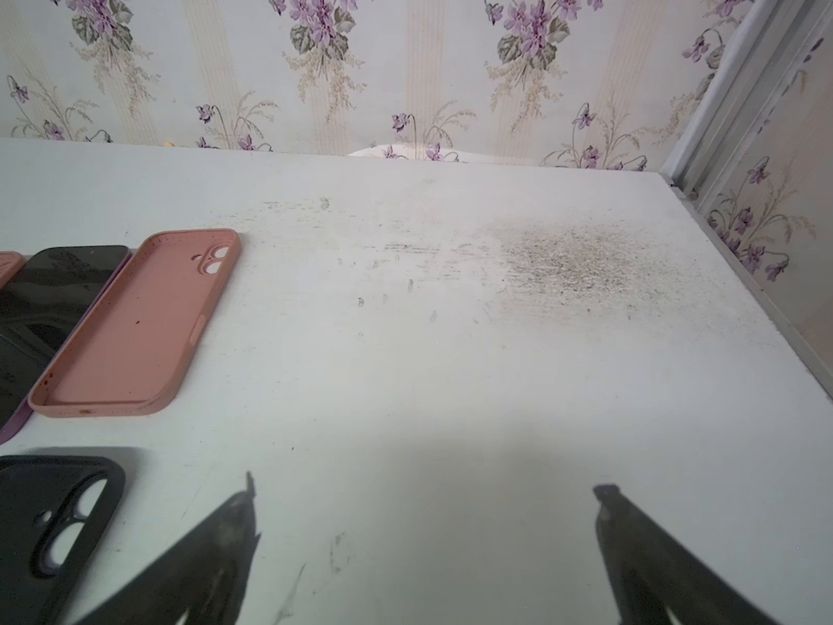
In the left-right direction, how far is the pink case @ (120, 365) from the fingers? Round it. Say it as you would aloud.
nineteen centimetres to the left

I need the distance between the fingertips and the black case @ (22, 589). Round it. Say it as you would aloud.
eighteen centimetres

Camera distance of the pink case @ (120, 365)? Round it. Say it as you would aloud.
twenty-two centimetres

